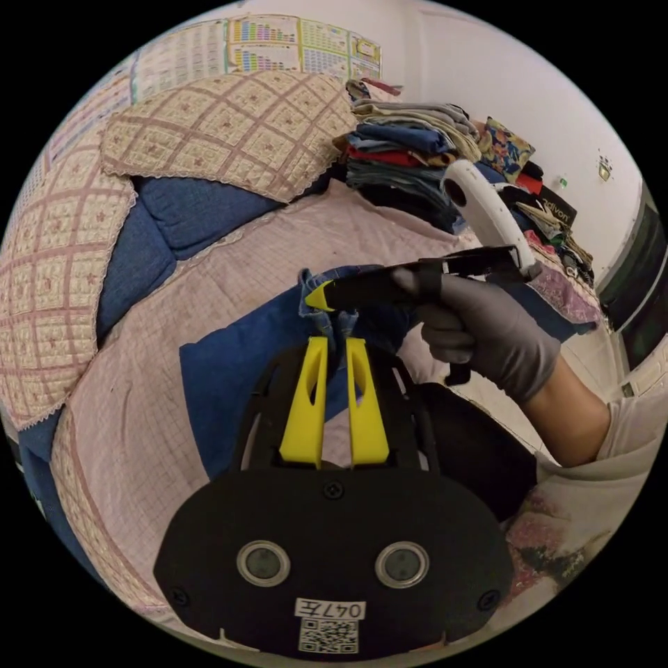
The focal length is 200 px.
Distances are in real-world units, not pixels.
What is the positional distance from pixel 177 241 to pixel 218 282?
27.0 centimetres

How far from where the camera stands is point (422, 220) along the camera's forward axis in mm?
528

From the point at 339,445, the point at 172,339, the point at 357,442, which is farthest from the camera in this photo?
the point at 172,339

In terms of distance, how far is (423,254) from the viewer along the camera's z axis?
0.493 meters

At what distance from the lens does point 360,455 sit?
0.204 ft

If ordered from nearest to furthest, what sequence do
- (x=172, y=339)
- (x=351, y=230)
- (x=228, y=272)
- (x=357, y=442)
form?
(x=357, y=442) < (x=172, y=339) < (x=228, y=272) < (x=351, y=230)

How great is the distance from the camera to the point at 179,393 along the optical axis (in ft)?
0.949

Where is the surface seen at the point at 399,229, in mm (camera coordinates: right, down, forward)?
(204, -353, 554)

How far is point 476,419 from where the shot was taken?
269 mm

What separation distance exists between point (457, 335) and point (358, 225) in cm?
55.8

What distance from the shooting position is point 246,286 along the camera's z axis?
41.6 centimetres

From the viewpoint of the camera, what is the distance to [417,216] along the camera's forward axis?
0.538m

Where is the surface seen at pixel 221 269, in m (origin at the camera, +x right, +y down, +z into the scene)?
(-0.299, -0.184, 0.441)

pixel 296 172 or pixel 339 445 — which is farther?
pixel 296 172

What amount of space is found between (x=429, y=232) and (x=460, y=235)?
0.160 m

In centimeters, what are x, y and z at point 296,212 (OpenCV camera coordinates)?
(-13.7, -44.4, 59.2)

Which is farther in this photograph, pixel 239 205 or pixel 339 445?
pixel 239 205

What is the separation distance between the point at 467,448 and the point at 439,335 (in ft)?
0.752

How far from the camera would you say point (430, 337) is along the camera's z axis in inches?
5.84

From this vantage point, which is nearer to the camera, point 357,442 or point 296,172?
point 357,442

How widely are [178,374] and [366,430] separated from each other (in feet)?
1.319

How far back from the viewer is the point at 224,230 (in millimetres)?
527

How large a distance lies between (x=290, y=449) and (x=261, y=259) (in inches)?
19.90
